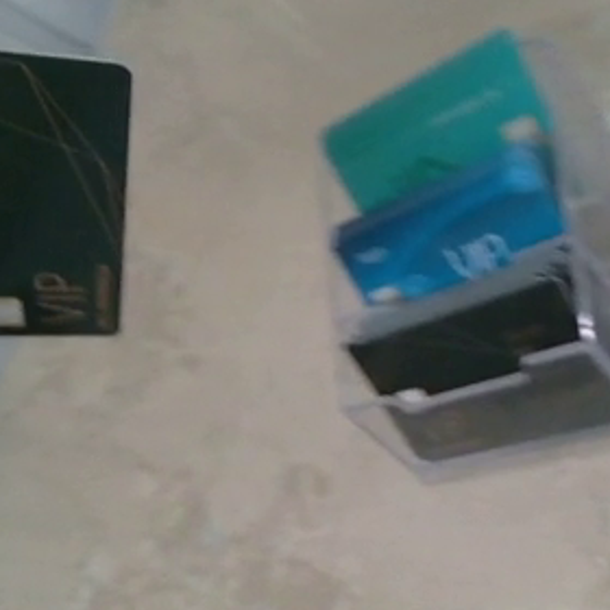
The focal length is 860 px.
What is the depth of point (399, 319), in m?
0.292
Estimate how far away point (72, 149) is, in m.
0.158
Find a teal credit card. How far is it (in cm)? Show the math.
Pixel: (478, 103)
Opposite edges: (416, 79), (452, 171)
Size in the image = √((452 - 416)² + (171 - 79)²) = 99 px
Real size ≈ 3.2 cm
Depth = focal length × real size / size in the image = 860 × 3.2 / 99 = 27.8 cm
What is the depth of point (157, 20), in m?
0.629
